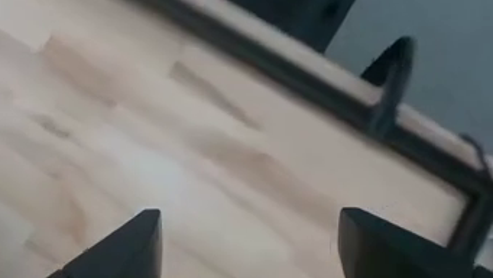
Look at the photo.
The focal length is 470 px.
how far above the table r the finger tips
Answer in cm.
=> about 31.5cm
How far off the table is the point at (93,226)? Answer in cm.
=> about 0.0cm
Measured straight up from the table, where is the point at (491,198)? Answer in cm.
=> about 2.0cm
